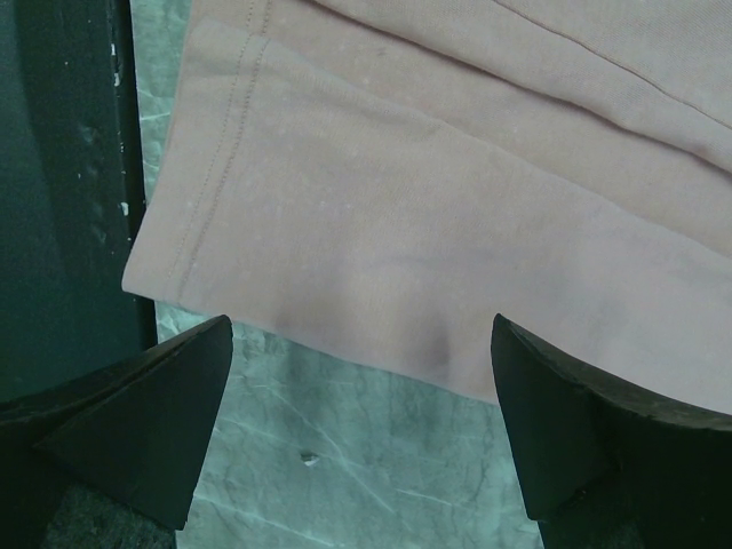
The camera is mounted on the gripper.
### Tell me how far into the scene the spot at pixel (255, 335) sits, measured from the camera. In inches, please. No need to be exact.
8

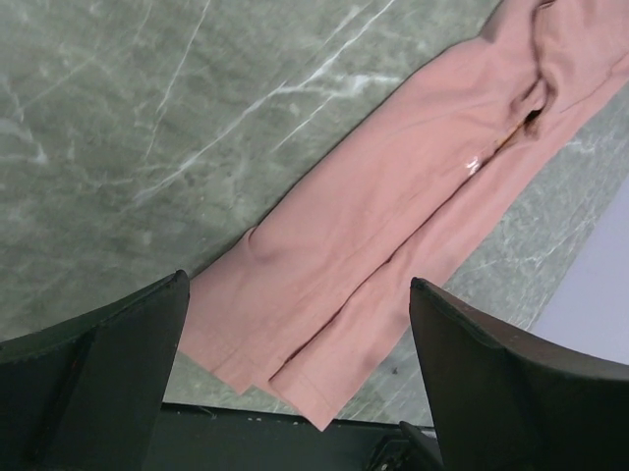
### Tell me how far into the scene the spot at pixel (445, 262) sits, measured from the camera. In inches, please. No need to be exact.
17

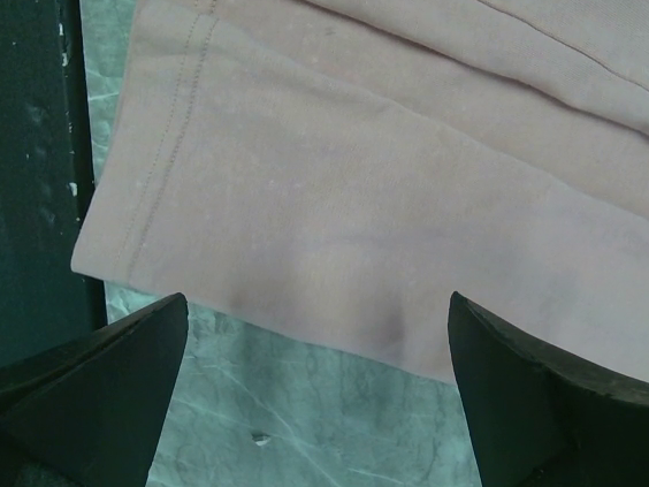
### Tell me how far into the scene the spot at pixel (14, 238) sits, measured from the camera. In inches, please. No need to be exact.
8

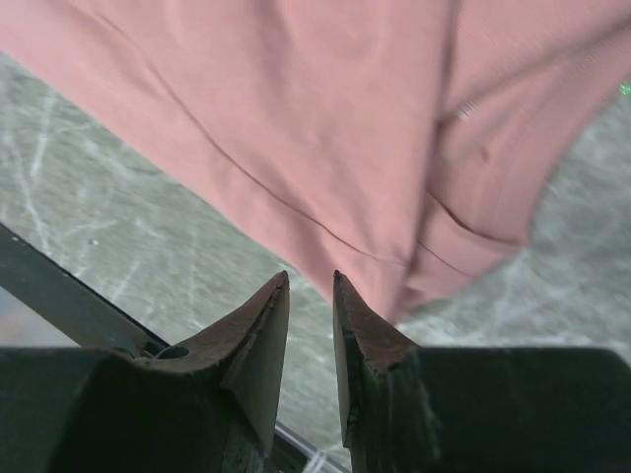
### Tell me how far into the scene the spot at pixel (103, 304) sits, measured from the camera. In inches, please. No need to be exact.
16

